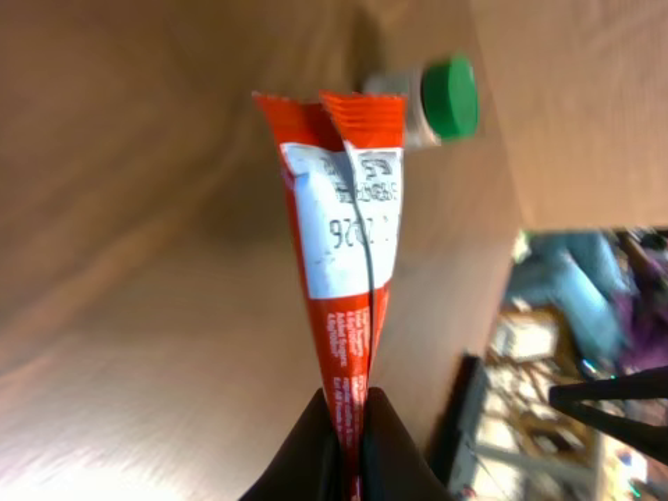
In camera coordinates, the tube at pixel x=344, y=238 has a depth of 8 centimetres.
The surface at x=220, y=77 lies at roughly 27 centimetres from the camera.
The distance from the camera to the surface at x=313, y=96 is 34 centimetres.
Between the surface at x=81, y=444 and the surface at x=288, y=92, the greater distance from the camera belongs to the surface at x=288, y=92.
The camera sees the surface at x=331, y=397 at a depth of 8 centimetres.
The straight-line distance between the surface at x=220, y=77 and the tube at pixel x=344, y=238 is 23 centimetres.
